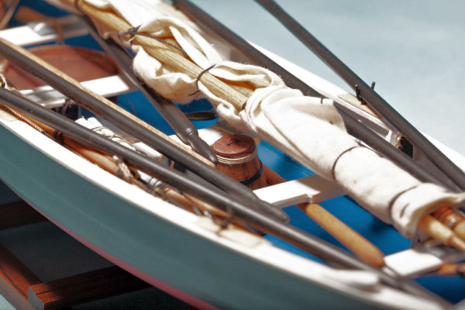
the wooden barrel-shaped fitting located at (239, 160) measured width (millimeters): 15
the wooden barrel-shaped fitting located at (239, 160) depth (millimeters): 338
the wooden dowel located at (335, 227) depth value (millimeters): 308
